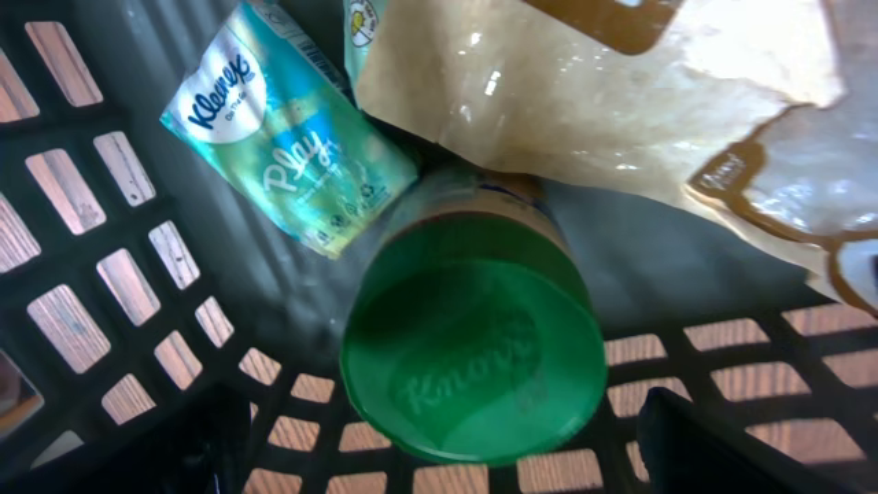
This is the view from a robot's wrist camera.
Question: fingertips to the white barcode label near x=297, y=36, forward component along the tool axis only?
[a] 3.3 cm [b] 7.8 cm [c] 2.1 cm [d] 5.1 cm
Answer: [b]

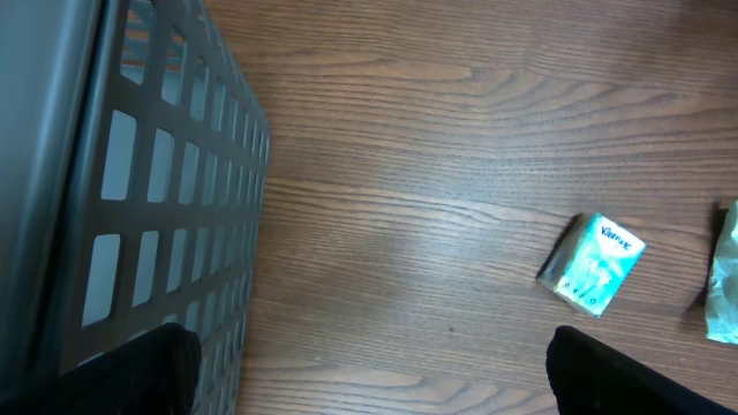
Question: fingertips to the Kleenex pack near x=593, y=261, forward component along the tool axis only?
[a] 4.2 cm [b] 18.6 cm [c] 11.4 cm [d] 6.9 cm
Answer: [b]

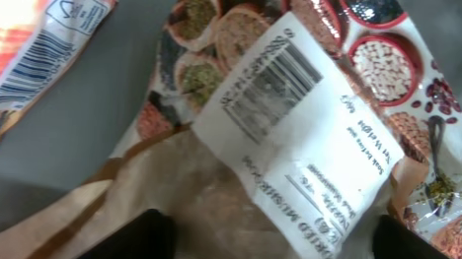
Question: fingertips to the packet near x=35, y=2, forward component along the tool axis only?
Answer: 1.7 cm

